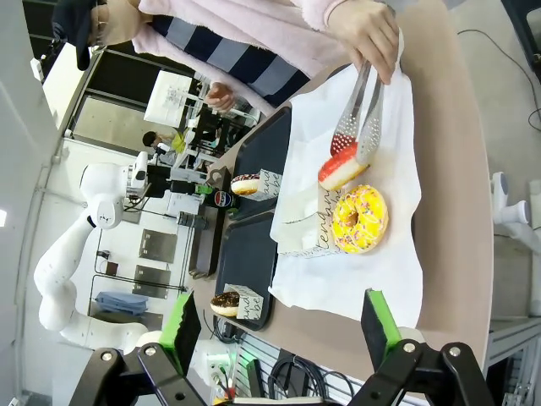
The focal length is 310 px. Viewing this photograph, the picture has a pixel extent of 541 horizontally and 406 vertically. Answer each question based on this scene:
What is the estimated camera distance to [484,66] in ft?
3.773

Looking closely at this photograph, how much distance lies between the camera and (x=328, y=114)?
1.767 ft

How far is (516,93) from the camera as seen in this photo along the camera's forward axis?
0.986 metres

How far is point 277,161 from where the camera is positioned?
73.1cm

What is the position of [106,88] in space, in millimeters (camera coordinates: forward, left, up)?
(4861, 3076, 2259)

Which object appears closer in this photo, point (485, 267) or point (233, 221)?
point (485, 267)

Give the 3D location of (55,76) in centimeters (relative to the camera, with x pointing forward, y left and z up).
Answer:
(357.7, 333.4, 204.6)

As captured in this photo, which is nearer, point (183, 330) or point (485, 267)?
point (183, 330)

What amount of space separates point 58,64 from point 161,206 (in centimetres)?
292.5

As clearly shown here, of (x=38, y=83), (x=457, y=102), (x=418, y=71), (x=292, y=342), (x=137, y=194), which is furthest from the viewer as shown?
(x=38, y=83)

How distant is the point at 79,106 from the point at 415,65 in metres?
5.991

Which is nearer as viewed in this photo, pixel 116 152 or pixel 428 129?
pixel 428 129

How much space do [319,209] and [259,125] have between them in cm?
51.2

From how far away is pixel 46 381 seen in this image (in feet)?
10.509

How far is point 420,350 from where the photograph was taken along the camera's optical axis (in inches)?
3.36

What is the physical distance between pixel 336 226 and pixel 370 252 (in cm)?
6.3

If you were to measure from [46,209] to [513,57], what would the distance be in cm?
575.0

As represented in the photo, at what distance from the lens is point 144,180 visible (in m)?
0.729

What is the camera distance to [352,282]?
39.5 cm

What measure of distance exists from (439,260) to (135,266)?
468.4cm

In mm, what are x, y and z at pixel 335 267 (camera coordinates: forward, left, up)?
(435, -93, -86)

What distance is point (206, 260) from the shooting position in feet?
3.379

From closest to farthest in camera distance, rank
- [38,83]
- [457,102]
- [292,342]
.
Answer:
[457,102] < [292,342] < [38,83]
